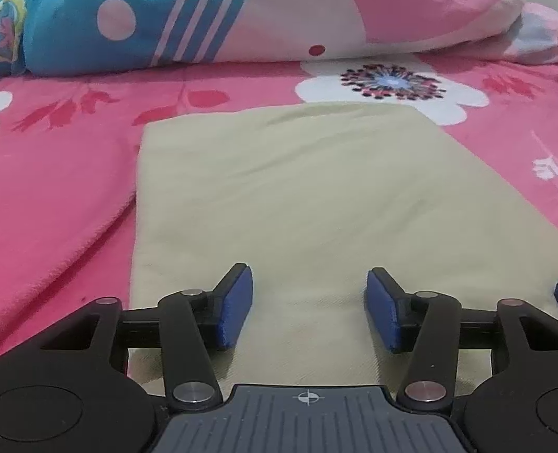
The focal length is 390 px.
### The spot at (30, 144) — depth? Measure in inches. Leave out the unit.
13.5

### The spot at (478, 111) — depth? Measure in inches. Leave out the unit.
15.7

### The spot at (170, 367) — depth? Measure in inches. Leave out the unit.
2.8

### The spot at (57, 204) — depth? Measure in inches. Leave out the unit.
10.2

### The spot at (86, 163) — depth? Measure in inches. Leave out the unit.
12.1

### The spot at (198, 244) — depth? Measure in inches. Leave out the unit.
6.9

